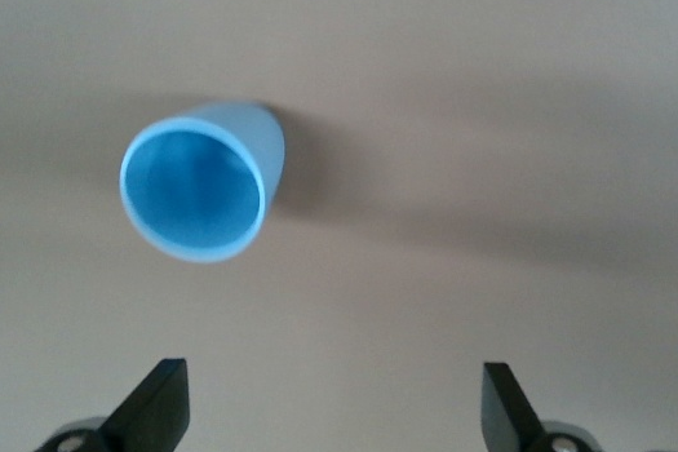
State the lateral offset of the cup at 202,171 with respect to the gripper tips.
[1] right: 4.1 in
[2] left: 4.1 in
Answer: 2
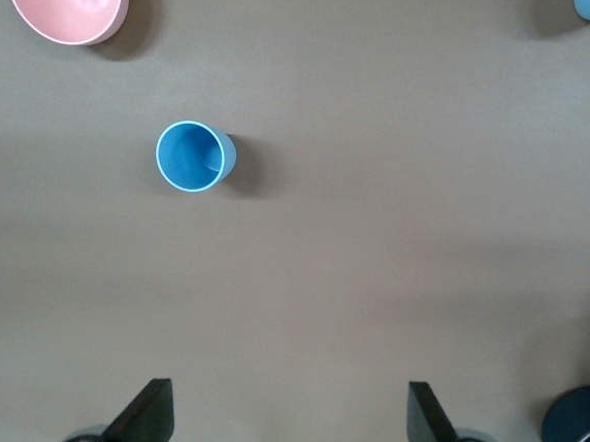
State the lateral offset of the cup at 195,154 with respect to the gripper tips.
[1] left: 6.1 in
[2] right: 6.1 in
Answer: 1
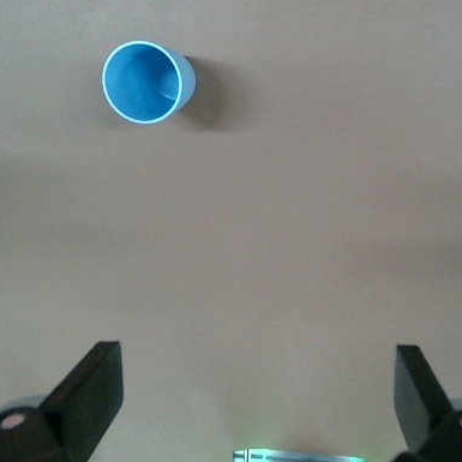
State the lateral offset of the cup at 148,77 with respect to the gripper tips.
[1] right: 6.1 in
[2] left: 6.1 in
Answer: 2
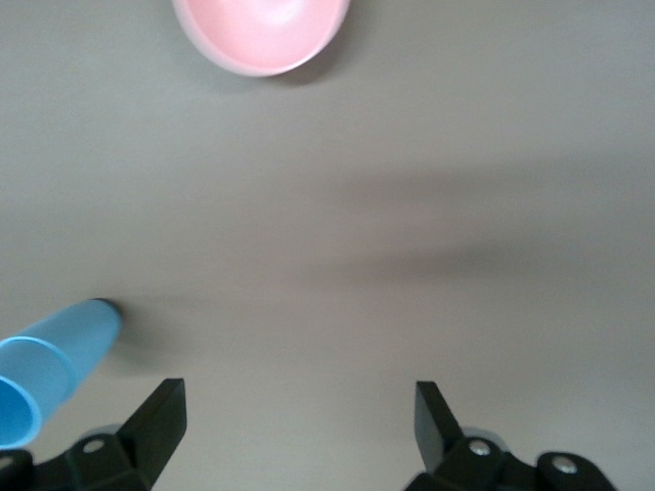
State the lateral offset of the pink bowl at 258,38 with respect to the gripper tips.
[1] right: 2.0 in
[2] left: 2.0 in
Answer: 2
